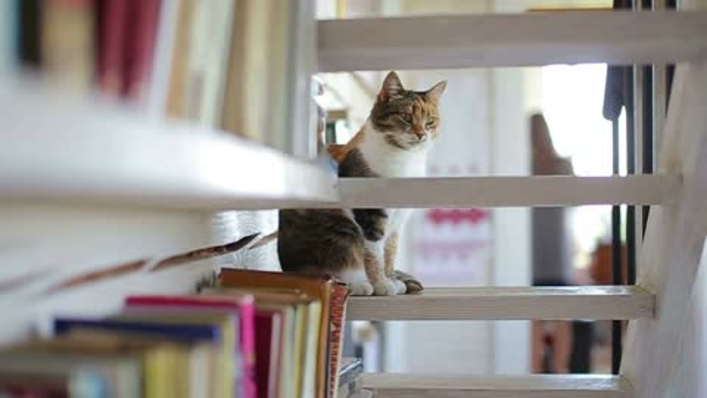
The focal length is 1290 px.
Operator: Now determine: the wooden plank near column 507, row 192 or the calico cat near column 366, row 229, which is farther from the camera?
Robot: The calico cat, by depth.
